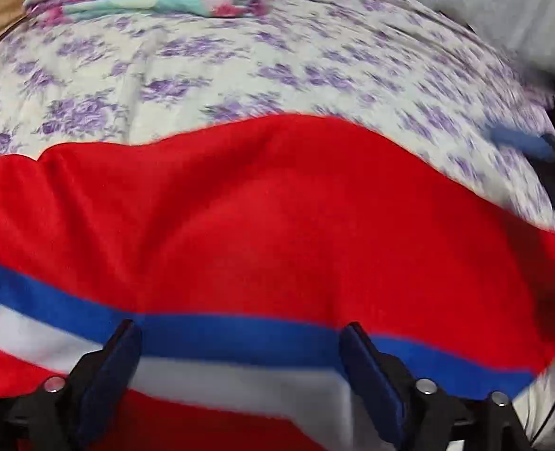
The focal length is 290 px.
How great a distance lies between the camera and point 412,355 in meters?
0.12

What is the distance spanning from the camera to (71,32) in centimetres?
26.3

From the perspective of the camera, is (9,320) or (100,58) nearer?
(9,320)

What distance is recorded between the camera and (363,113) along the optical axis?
0.26 meters

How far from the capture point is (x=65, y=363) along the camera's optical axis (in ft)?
0.24

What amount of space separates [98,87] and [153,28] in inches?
6.57

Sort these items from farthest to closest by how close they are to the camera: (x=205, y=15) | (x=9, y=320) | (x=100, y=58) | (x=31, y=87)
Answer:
(x=205, y=15)
(x=100, y=58)
(x=31, y=87)
(x=9, y=320)

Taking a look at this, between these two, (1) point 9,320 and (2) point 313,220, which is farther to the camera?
(2) point 313,220

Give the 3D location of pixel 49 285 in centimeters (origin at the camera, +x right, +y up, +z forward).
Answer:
(-8.2, -2.0, 8.0)

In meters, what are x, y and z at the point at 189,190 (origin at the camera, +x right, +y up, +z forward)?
(-0.038, 0.016, 0.122)

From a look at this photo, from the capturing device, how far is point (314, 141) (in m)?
0.15

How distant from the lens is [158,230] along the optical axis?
0.11 meters

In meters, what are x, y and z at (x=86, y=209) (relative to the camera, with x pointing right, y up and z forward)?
(-0.078, 0.008, 0.101)

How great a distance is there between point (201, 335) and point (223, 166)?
0.07m

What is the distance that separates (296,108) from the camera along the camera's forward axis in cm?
21.4

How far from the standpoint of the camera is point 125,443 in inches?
2.61

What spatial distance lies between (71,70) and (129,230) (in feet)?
0.77

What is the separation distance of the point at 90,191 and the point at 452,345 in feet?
0.62

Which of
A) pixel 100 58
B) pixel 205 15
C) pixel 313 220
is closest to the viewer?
pixel 313 220

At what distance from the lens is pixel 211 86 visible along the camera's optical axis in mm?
211

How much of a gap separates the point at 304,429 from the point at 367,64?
43.8cm

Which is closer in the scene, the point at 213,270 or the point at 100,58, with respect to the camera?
the point at 213,270

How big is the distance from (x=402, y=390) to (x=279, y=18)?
0.52 meters
